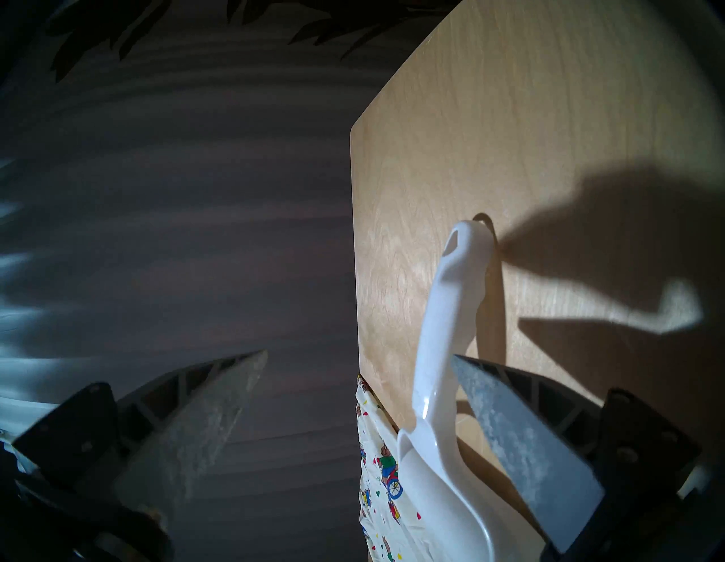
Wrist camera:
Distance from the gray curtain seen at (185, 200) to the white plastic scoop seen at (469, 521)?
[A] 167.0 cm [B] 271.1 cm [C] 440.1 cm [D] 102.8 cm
[D] 102.8 cm
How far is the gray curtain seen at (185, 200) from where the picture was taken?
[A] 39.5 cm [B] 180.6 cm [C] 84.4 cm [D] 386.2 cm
[C] 84.4 cm
